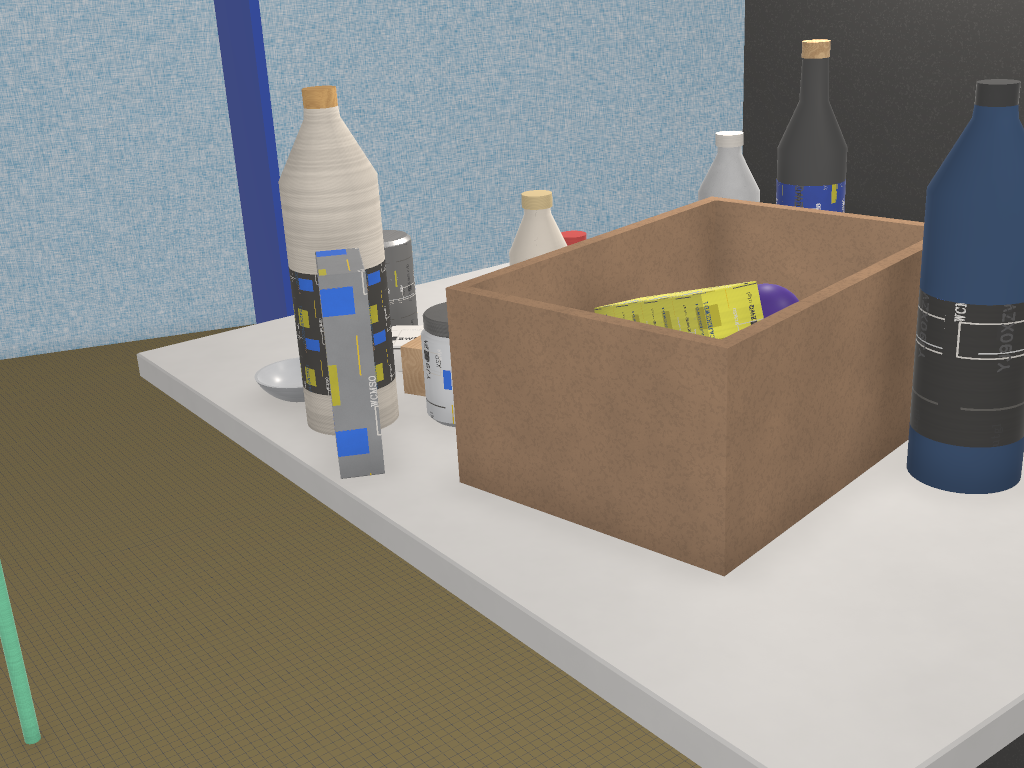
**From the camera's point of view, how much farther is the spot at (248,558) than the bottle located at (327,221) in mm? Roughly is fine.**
1771 millimetres

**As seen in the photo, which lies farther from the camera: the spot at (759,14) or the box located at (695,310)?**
the spot at (759,14)

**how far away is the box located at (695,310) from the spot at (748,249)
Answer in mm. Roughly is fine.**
322 millimetres

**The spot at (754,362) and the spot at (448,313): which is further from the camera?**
the spot at (448,313)

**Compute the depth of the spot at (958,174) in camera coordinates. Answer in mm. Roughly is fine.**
879 millimetres

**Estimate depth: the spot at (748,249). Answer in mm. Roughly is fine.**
1185 millimetres

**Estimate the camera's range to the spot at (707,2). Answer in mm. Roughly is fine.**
4673 millimetres

